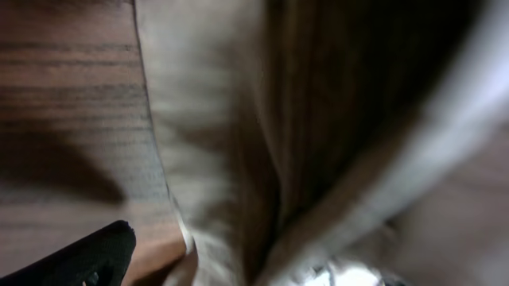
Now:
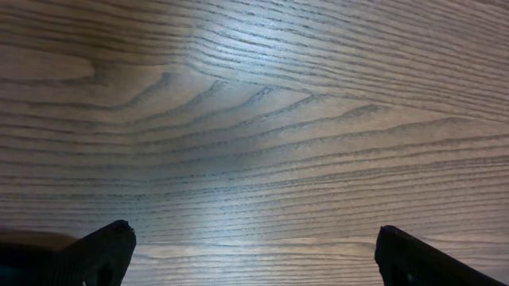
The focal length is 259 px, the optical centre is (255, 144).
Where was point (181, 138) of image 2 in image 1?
out of view
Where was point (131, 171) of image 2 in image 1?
out of view
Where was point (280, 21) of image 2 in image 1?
out of view
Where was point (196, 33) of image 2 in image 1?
out of view
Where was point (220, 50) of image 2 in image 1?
out of view
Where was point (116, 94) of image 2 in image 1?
out of view
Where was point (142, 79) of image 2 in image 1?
out of view
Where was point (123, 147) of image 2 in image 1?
out of view
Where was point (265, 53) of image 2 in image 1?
out of view
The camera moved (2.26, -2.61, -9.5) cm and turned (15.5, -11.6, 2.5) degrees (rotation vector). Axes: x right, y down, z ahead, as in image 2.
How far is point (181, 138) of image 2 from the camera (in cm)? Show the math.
In image 1: out of view, so can't triangulate
Depth by eye ≈ 16.3 cm
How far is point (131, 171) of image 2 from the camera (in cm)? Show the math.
In image 1: out of view, so can't triangulate
Depth by eye ≈ 16.3 cm
